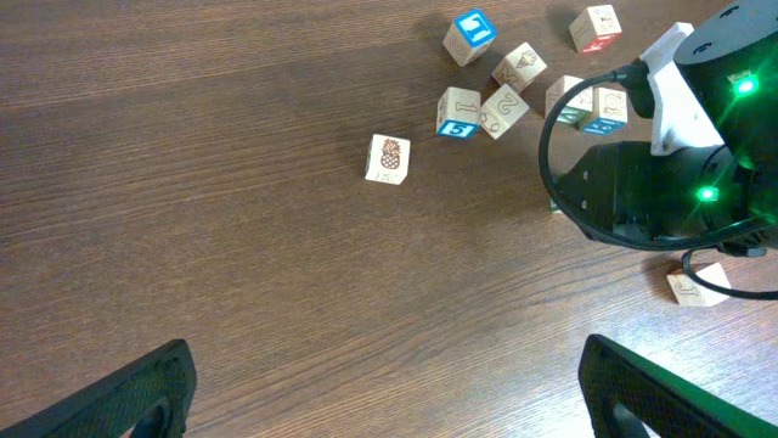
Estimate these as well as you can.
- Which way should you move, and how far in each direction, so you point directly at the red-faced cube located at column 596, row 28 (meters)? Answer in a sentence.
- Relative to where the gripper currently aims, the red-faced cube located at column 596, row 28 lies 0.199 metres to the right and 0.072 metres up.
- Can you tell me the distance from the gripper's fingers to the pineapple-printed cube located at column 387, row 159 (meters)? Answer in a sentence.
- The pineapple-printed cube located at column 387, row 159 lies roughly 0.230 metres from the fingertips.
- In the approach direction, what's the distance between the fingertips and the red-faced cube located at column 596, row 28 (meters)? Answer in a sentence.
- In the pointing direction, the distance still to close between the jaws and the red-faced cube located at column 596, row 28 is 0.349 metres.
